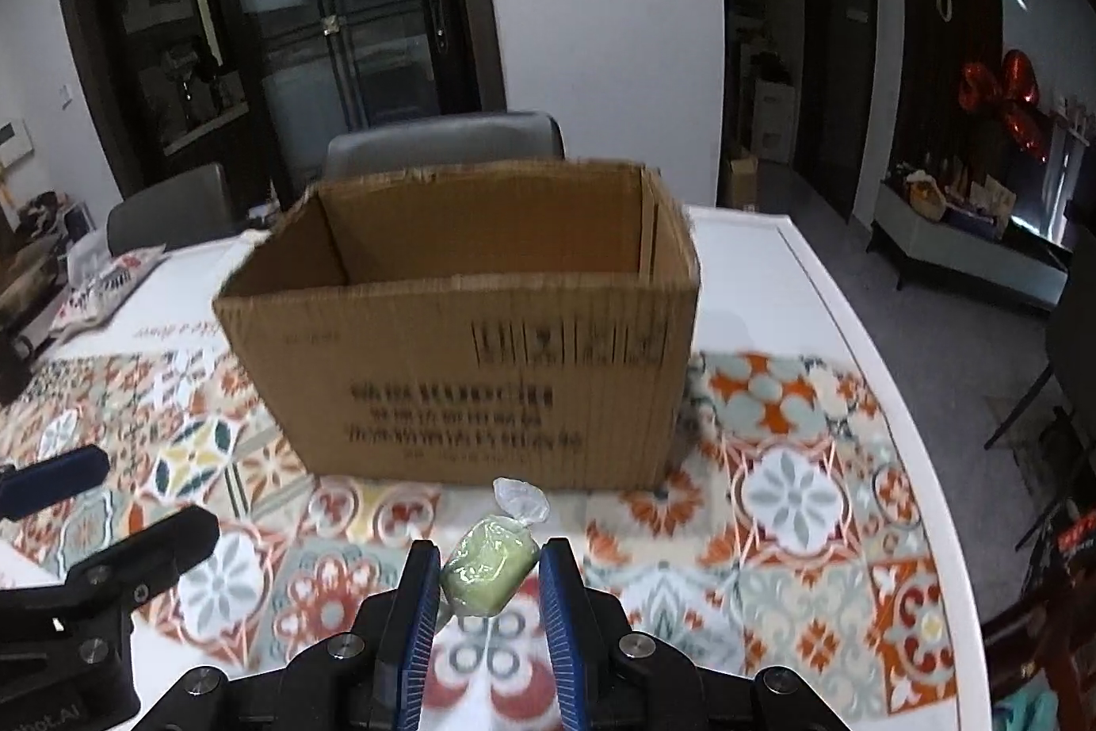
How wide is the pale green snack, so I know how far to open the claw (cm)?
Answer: About 2.0 cm.
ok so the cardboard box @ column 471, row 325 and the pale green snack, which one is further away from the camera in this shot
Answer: The cardboard box.
